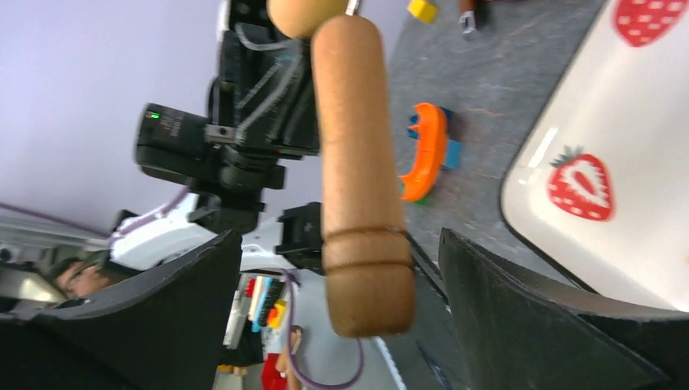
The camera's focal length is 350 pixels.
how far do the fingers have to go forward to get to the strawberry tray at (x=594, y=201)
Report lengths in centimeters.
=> Roughly 8.0 cm
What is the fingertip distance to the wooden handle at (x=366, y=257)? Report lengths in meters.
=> Roughly 0.047 m
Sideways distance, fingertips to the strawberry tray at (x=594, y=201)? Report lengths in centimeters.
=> Right: 18.9 cm
